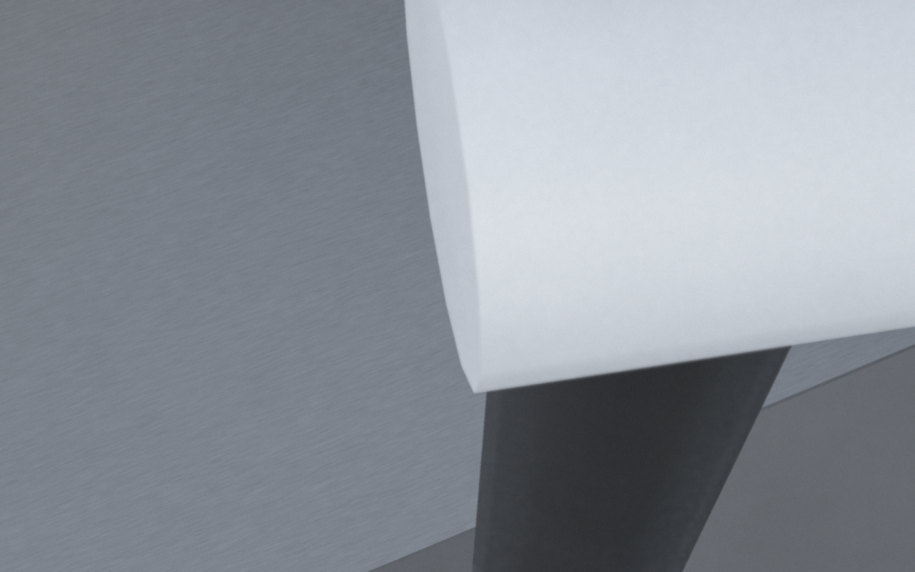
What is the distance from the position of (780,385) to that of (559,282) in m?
1.49

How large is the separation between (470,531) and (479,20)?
480 millimetres

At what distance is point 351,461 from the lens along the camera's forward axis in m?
1.59

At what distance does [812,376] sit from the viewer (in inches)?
64.58

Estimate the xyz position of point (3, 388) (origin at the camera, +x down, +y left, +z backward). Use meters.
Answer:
(0.100, 0.440, -1.624)

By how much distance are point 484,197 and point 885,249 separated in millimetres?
45

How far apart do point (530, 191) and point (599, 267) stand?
0.01 meters

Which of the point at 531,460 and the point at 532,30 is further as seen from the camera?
the point at 531,460

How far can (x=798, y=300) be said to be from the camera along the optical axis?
0.609ft

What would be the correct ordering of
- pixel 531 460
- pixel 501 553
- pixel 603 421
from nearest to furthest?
pixel 603 421 → pixel 531 460 → pixel 501 553

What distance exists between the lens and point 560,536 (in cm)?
28.7

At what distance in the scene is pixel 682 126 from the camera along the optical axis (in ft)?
0.57

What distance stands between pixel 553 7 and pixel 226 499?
4.720 ft

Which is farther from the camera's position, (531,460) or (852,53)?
(531,460)

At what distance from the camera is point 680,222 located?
17.6 cm

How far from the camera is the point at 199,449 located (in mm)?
1598

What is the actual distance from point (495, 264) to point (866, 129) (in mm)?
41

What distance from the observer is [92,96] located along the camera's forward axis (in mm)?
1778

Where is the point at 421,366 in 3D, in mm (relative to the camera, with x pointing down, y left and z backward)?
(79, 35, -1640)

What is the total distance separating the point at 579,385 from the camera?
0.23 meters

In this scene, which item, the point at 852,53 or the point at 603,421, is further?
the point at 603,421

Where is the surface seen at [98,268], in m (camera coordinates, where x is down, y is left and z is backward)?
(-0.018, 0.362, -1.685)

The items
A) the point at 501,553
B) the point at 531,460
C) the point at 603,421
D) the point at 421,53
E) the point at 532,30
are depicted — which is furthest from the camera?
the point at 501,553
